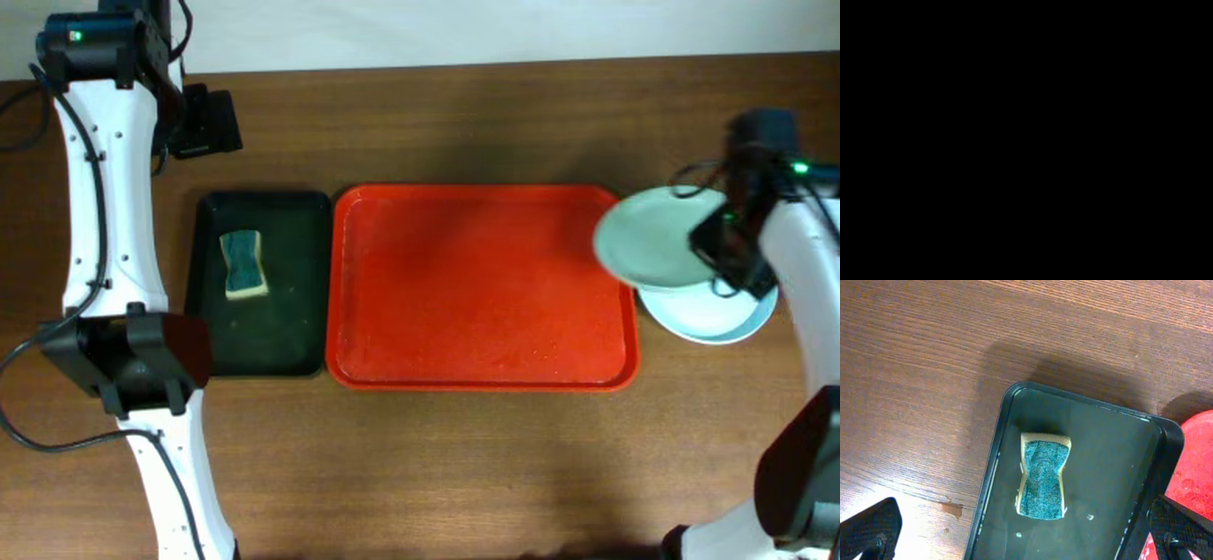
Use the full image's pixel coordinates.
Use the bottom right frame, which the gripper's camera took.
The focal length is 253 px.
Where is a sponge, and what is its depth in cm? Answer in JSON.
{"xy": [1043, 475], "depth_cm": 27.5}
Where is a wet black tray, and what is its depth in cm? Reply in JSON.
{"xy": [1119, 459], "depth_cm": 29.4}
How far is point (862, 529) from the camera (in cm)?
7.4
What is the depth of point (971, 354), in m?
0.288
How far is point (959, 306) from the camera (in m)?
0.280
